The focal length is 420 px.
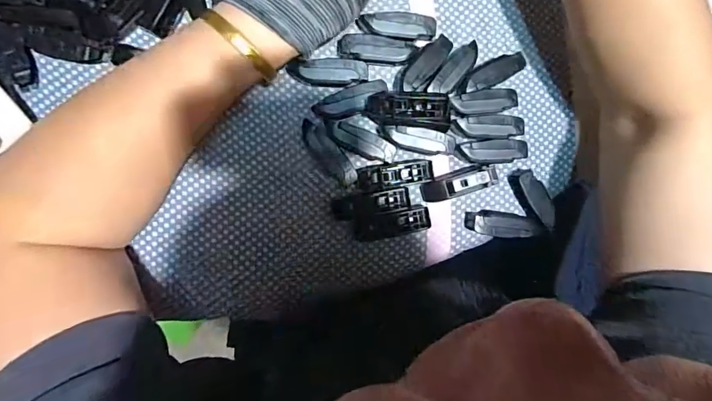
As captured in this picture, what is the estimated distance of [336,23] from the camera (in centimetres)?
25.5

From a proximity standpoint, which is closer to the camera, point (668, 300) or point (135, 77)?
point (668, 300)

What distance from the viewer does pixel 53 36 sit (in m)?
0.280

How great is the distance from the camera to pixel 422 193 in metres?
0.312

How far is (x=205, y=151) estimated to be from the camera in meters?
0.302

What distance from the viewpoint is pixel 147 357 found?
0.259 m

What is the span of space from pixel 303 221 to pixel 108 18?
184 millimetres

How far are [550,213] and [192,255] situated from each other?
0.860 feet

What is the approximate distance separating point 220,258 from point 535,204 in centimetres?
23.2

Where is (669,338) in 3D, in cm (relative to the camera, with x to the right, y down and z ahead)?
(16.2, 7.1, 20.5)

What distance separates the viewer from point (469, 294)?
351 millimetres

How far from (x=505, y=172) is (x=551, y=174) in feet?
0.126

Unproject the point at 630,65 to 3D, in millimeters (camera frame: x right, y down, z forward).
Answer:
(166, -81, 233)

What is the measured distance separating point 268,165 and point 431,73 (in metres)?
0.135

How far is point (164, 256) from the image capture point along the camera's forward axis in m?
0.306

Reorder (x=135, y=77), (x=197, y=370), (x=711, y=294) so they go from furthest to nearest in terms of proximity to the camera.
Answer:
(x=197, y=370) → (x=135, y=77) → (x=711, y=294)

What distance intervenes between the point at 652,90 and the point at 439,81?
13.4 cm

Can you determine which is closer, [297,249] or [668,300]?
[668,300]

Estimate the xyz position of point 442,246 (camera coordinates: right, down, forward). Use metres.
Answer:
(0.067, 0.035, 0.316)

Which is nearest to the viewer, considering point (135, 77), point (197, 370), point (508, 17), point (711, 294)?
point (711, 294)

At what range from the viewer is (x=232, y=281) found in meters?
0.306

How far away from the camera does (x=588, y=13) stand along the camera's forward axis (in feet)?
0.769

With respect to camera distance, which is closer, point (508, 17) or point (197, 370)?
point (197, 370)
